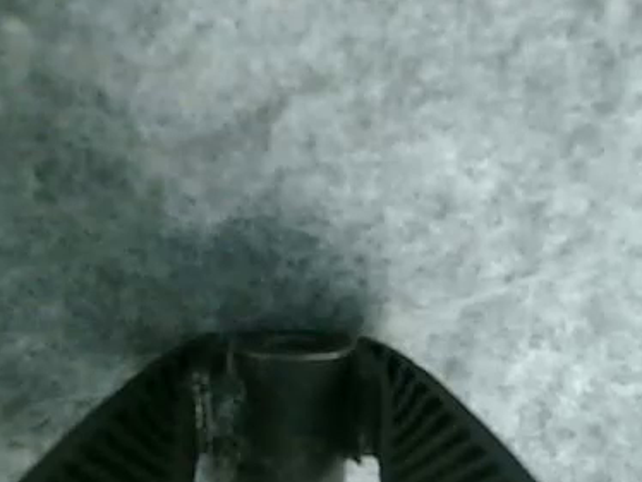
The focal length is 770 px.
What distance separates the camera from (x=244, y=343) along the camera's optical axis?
105 millimetres

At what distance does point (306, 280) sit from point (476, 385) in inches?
1.20

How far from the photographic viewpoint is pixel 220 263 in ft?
0.364

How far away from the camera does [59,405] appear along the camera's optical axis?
0.379 feet

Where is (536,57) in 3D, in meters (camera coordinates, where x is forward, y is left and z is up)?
(0.104, -0.029, 0.025)

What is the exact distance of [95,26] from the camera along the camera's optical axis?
102 mm

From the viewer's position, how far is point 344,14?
0.335 feet

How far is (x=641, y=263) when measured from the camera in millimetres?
111

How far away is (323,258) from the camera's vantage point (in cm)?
11.1

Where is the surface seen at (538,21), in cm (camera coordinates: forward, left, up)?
(10.3, -2.9, 3.0)

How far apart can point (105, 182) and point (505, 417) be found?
0.225 ft

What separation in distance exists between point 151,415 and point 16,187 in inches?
1.46

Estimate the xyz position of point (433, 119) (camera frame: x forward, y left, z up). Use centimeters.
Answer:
(10.6, -1.5, 1.7)

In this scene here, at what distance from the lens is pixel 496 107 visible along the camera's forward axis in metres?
0.105

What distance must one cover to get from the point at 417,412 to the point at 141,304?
0.042 metres

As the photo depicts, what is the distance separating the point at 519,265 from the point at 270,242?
3.6cm

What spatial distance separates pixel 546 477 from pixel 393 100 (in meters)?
0.063

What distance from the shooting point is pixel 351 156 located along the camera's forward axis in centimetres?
10.7
